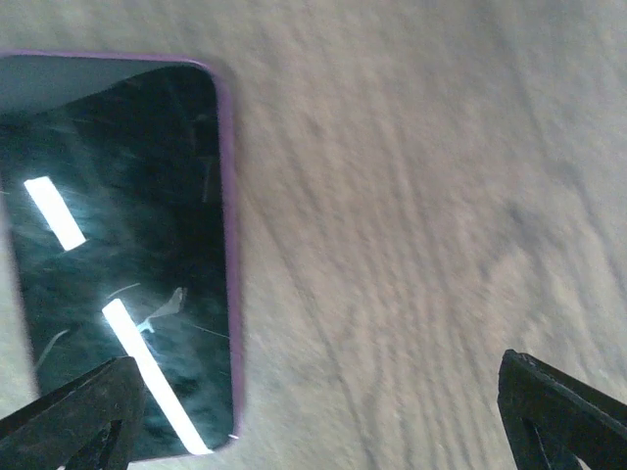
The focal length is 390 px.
Looking at this photo, what's the depth of point (151, 448) in cm?
15.6 centimeters
What's farther from the viewpoint: point (239, 229) or point (459, 397)?
point (459, 397)
ok so point (200, 149) and point (572, 442), which one is further away from the camera in this shot
point (200, 149)
Give me the range from the camera to point (246, 404). Measure in cm.
16.0 centimeters
I'd like to know the distance between point (151, 448) and point (572, 442). Measure in cm.
15.3 centimeters
At what distance from the camera does point (43, 186) appear in cm?
12.9 centimeters
